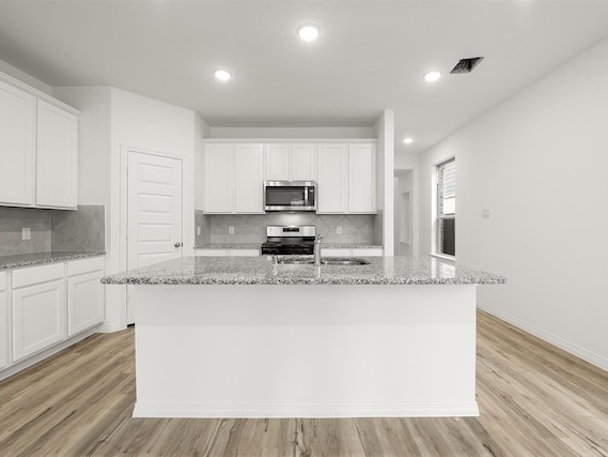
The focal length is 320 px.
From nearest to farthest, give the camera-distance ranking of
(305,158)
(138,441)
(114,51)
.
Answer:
(138,441) < (114,51) < (305,158)

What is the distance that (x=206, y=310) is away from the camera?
6.52 ft

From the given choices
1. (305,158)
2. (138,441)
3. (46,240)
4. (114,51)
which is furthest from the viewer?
(305,158)

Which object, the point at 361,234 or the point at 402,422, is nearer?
the point at 402,422

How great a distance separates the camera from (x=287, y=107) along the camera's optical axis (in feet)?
13.7

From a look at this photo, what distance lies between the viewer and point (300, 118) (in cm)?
455

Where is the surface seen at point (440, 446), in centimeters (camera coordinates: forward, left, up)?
(169, -72, -115)

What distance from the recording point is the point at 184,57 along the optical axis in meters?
2.99

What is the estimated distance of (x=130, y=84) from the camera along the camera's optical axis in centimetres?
354

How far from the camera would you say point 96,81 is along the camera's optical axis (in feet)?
11.5

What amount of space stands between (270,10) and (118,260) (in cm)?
296

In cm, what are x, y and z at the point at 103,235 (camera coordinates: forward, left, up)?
(359, 219, -8)

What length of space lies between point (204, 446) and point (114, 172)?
3.03 metres

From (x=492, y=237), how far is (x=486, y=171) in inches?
35.1

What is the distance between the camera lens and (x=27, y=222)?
3.33 meters

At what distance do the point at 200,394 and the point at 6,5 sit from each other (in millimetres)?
2980

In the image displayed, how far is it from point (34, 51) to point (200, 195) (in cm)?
217

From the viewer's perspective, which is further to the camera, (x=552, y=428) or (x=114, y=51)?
(x=114, y=51)

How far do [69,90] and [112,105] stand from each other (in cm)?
51

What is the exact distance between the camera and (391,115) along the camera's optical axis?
13.9 ft

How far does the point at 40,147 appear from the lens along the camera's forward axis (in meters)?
3.08

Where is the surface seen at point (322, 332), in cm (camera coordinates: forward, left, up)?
(197, -11, -63)

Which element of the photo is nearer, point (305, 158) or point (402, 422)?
point (402, 422)
